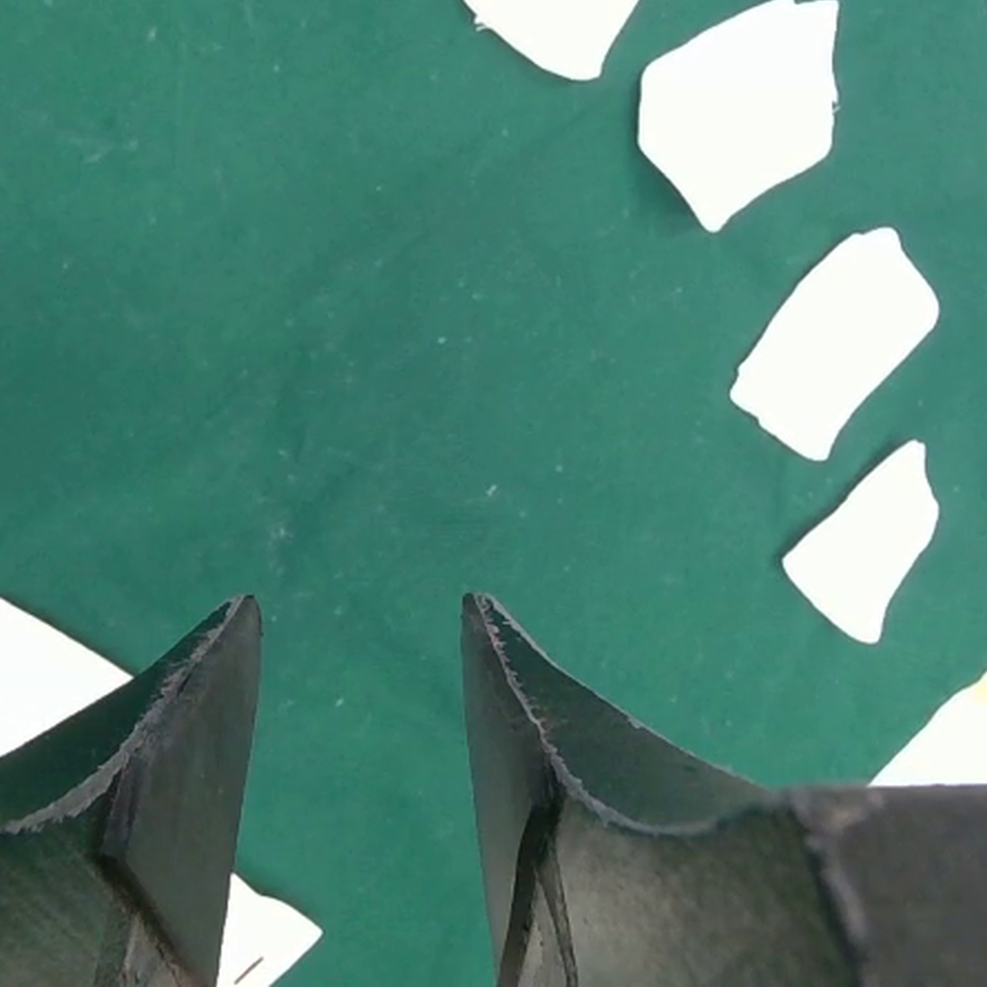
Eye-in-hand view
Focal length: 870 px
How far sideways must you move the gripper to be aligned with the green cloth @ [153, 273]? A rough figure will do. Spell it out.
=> left: fifty-seven millimetres
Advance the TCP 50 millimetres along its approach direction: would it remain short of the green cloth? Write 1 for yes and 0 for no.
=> 1
